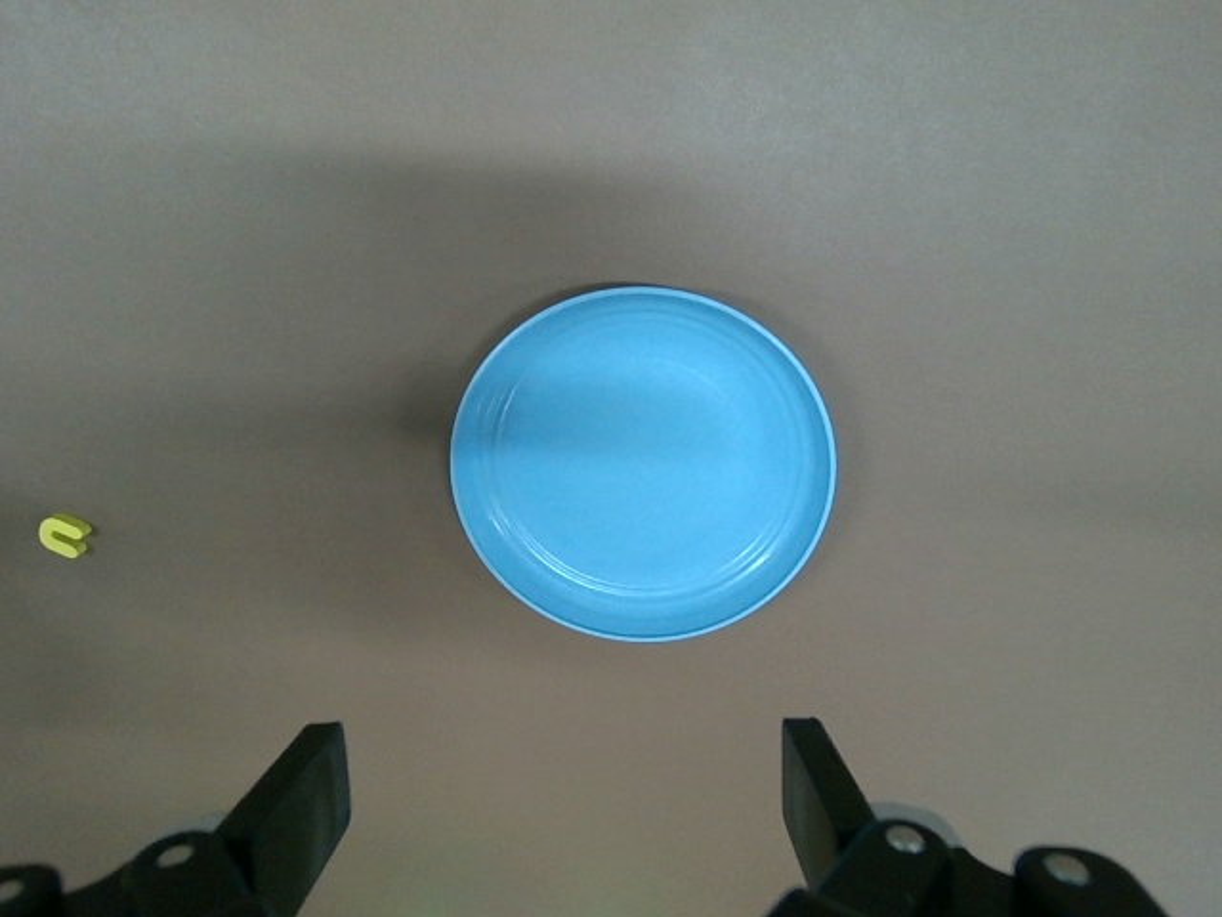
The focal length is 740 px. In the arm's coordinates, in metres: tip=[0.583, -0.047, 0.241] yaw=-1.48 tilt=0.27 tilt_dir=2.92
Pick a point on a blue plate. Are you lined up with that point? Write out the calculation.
Blue plate: pixel (642, 463)
Going straight down, the gripper lands at: (627, 408)
Offset right in the image ≈ 0.007 m
Offset up in the image ≈ -0.031 m
Image right, in the arm's axes = (cos(yaw), sin(yaw)) = (cos(-1.48), sin(-1.48)) = (0.091, -0.996)
Image up, in the arm's axes = (-sin(yaw), cos(yaw)) = (0.996, 0.091)
Move = offset right * image right + offset up * image up = 0.007 * (0.091, -0.996) + (-0.031) * (0.996, 0.091) = (-0.030, -0.010) m
Goal = tip + move = (0.583, -0.047) + (-0.030, -0.010) = (0.553, -0.057) m
Distance to move = sqrt((-0.030)^2 + (-0.010)^2) = 0.032 m
Lined up (within 0.02 m)? 0.032 >= 0.02, so no
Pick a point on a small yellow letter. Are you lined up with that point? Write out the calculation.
Small yellow letter: pixel (67, 537)
Going straight down, the gripper lands at: (627, 408)
Offset right in the image ≈ -0.336 m
Offset up in the image ≈ -0.083 m
Image right, in the arm's axes = (cos(yaw), sin(yaw)) = (cos(-1.48), sin(-1.48)) = (0.091, -0.996)
Image up, in the arm's axes = (-sin(yaw), cos(yaw)) = (0.996, 0.091)
Move = offset right * image right + offset up * image up = -0.336 * (0.091, -0.996) + (-0.083) * (0.996, 0.091) = (-0.113, 0.327) m
Goal = tip + move = (0.583, -0.047) + (-0.113, 0.327) = (0.470, 0.280) m
Distance to move = sqrt((-0.113)^2 + 0.327^2) = 0.346 m
Lined up (within 0.02 m)? 0.346 >= 0.02, so no
